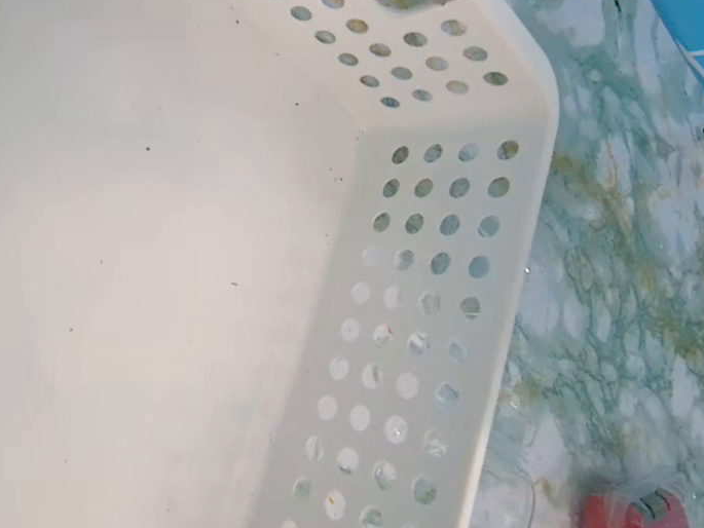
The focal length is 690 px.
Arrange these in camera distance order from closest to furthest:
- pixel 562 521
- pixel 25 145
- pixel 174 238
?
pixel 25 145, pixel 174 238, pixel 562 521

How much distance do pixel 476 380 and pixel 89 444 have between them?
132 millimetres

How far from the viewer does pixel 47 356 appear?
214mm

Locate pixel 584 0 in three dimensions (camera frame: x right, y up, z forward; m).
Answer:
(0.147, 0.166, 0.498)

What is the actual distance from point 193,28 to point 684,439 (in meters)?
0.533

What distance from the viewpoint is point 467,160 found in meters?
0.287

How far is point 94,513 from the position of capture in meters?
0.229

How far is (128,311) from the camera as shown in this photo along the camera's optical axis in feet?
0.783

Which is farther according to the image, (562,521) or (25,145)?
(562,521)

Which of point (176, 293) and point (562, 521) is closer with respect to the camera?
point (176, 293)

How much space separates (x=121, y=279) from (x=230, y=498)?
0.312 ft

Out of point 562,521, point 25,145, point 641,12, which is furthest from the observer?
point 641,12

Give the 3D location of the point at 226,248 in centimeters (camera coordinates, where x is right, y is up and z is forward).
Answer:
(-5.1, 0.6, 27.4)

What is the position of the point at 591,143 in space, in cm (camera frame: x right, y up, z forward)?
(15.0, 7.7, 50.6)

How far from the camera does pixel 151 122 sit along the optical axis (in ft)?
0.802

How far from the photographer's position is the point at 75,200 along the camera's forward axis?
8.71 inches

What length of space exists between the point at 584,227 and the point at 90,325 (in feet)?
1.189

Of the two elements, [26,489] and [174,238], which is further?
[174,238]

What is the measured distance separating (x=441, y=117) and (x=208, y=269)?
0.112 meters

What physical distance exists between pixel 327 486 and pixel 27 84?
0.571 feet

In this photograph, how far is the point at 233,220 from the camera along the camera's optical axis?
276 millimetres

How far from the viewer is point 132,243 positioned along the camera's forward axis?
24.0 centimetres

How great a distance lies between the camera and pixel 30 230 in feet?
0.684
